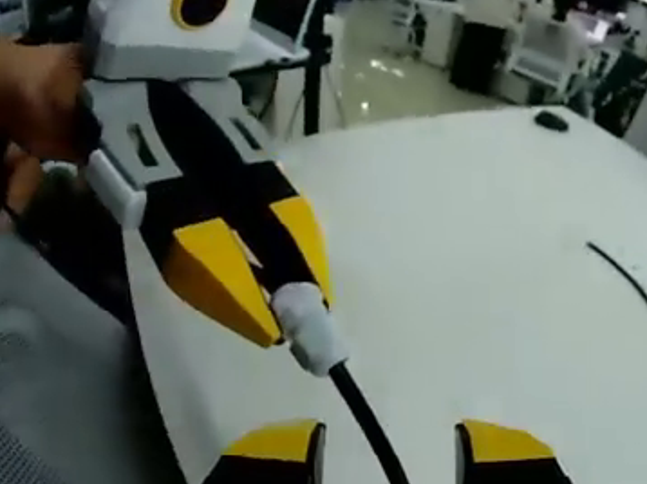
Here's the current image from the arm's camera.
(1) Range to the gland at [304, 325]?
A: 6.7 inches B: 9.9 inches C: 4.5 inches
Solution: C
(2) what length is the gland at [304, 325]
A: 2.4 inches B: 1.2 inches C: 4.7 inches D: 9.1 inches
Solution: B
